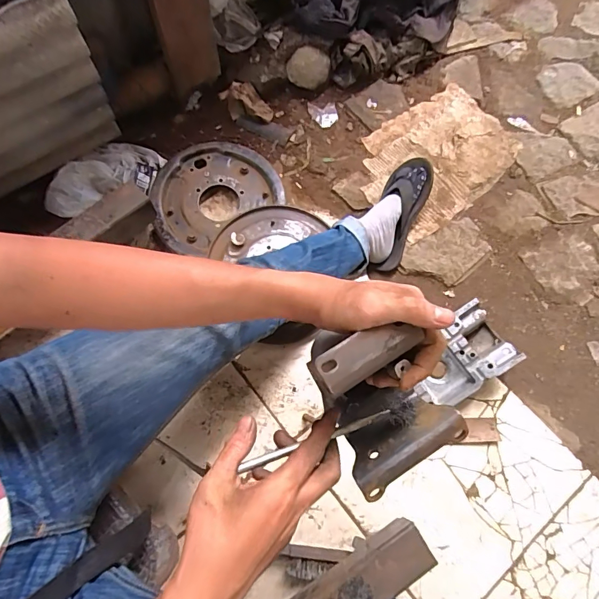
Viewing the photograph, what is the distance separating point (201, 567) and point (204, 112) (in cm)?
98.3

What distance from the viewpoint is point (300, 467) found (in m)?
0.308

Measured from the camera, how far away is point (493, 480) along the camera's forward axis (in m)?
0.770

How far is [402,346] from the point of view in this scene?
0.975 ft

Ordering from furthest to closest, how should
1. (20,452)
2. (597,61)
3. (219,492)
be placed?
(597,61) → (20,452) → (219,492)

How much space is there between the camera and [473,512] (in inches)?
29.58

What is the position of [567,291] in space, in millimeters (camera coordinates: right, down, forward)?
(593, -17, 906)

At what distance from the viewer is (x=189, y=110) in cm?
100.0

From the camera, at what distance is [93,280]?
30.6cm

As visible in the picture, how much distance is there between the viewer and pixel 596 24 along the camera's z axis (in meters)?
1.187

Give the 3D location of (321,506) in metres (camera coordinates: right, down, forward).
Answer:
(0.040, 0.373, 0.738)

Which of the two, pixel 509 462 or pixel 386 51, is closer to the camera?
pixel 509 462

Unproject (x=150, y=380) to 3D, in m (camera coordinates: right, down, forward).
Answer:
(-0.176, 0.096, 0.483)

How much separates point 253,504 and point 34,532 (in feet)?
0.657

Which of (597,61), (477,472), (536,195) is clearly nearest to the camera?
(477,472)

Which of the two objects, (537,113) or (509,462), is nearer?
(509,462)

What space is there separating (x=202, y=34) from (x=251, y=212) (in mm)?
389

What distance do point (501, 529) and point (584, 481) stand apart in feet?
0.620

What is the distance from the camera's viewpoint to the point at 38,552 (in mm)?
342

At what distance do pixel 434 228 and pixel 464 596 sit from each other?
716 millimetres

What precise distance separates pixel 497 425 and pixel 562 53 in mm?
1054

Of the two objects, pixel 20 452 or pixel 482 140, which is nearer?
pixel 20 452

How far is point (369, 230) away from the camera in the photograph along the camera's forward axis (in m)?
0.840
